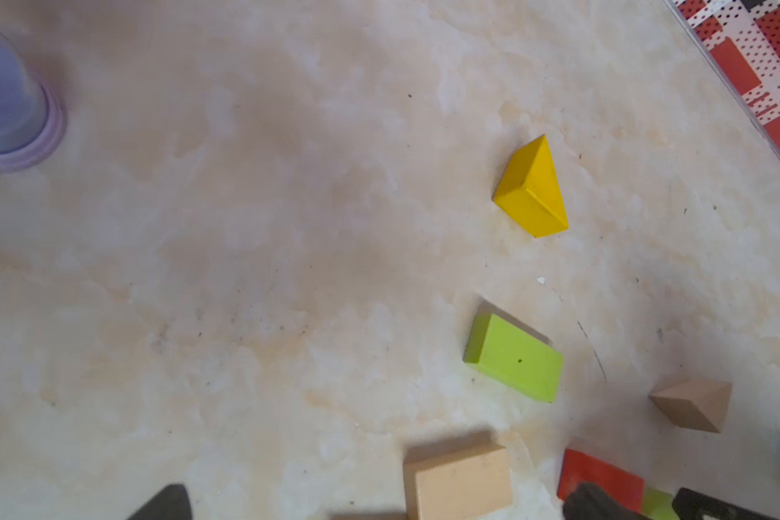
A grasp on the lime green block at 511,357 requires a jaw opening of about 1.3 inches.
